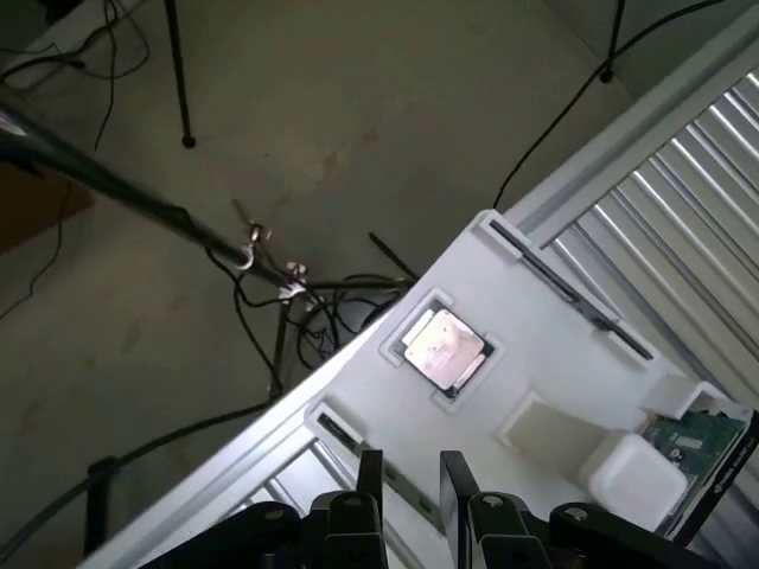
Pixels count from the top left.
<question>How much is the width of the square silver processor chip near (446, 350)? In cm, please. Answer in a sentence.</question>
<answer>I'd put it at 5.0 centimeters.</answer>
<question>What is the depth value of the green expansion card near (694, 443)? In cm, please. Tell me briefly.</question>
<answer>26.0 centimeters or so.</answer>
